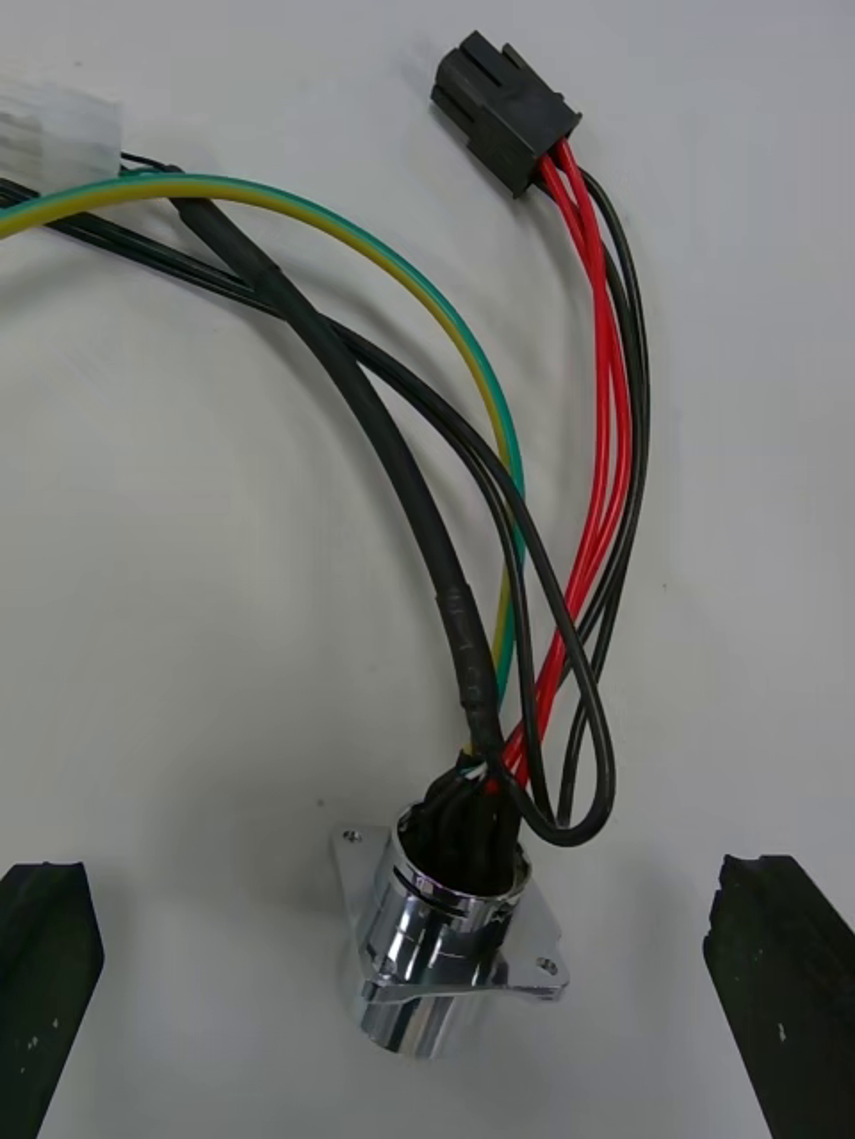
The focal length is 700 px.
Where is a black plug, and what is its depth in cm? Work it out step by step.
Position in the image: (504, 113)
Endpoints: (450, 54), (546, 154)
Apparent size = sqrt((546 - 450)^2 + (154 - 54)^2) = 139 px
Real size ≈ 2.5 cm
Distance from the camera = focal length * real size / apparent size = 700 * 2.5 / 139 = 12.6 cm
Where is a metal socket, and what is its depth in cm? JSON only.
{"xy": [446, 944], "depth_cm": 9.9}
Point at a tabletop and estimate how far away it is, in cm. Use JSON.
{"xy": [214, 710], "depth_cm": 11.8}
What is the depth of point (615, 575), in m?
0.133
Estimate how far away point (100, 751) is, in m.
0.115
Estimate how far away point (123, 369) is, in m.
0.118
